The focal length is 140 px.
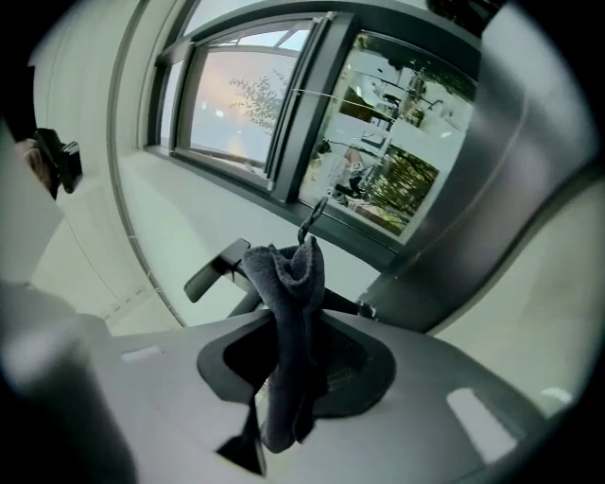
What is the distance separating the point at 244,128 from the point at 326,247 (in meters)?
0.588

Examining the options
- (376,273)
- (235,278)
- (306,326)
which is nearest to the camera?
(306,326)

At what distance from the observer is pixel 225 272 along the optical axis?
15.5 centimetres

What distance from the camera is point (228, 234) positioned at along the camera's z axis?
0.341m

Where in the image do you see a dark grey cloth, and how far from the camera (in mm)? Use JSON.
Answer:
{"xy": [289, 321], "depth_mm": 85}

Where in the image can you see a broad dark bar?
(472,208)

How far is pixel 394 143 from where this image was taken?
0.384 metres

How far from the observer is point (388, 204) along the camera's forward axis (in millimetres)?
498

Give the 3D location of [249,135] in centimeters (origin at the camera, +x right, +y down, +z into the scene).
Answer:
(-20.9, -42.7, 49.9)

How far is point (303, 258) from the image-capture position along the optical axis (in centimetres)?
10.1

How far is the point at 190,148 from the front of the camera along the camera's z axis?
653mm

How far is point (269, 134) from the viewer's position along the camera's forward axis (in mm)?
467

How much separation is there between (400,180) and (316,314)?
1.847ft

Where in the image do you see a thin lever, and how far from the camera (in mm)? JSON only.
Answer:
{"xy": [215, 268], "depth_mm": 147}

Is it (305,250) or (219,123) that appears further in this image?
(219,123)

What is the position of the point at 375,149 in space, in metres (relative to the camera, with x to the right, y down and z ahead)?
(0.266, -0.310, 0.417)

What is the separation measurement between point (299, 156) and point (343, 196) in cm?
22.8

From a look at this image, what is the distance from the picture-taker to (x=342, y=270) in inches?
14.87

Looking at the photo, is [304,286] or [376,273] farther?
[376,273]

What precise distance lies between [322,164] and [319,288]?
0.513m
